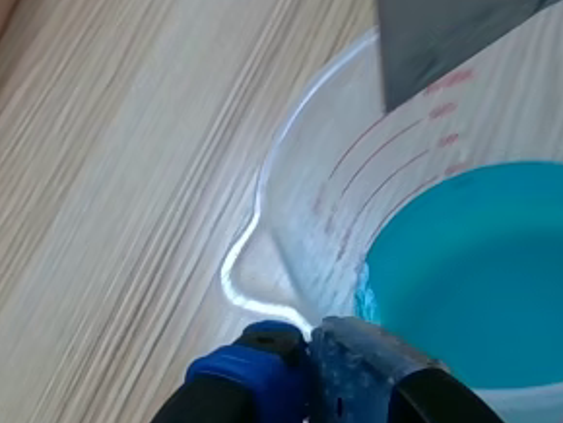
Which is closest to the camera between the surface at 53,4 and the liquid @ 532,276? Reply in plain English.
Of the liquid @ 532,276 and the surface at 53,4, the one nearer the lens is the liquid @ 532,276.
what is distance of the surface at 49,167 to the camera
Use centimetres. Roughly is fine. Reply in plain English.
Relative to the camera, the surface at 49,167 sits at a depth of 32 centimetres.
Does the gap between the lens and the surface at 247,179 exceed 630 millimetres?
no
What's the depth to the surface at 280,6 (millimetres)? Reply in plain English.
The surface at 280,6 appears at a camera distance of 320 millimetres.
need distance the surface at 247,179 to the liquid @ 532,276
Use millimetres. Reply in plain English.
As the crow flies, the surface at 247,179 to the liquid @ 532,276 is 112 millimetres.
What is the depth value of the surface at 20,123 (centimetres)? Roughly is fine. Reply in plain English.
Measured from the camera, the surface at 20,123 is 34 centimetres away.
